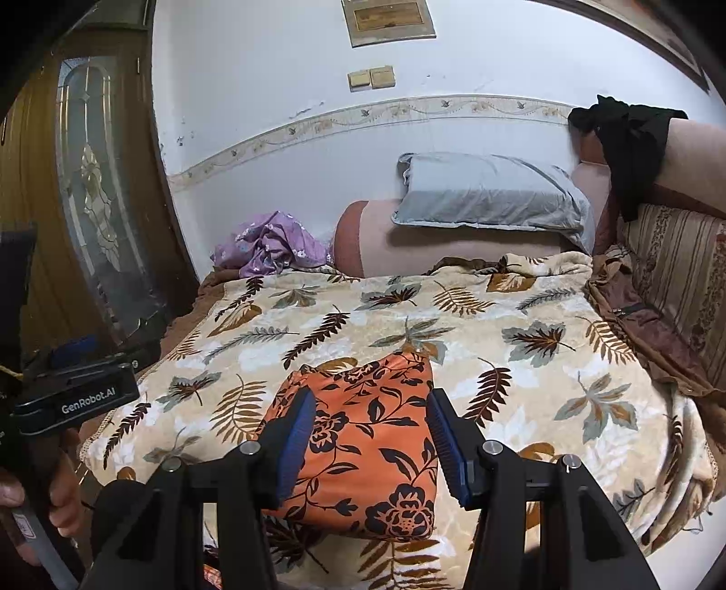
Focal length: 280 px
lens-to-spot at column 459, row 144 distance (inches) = 33.4
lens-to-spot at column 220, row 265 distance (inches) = 34.8
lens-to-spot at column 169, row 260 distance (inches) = 42.7
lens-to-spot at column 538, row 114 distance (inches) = 27.6
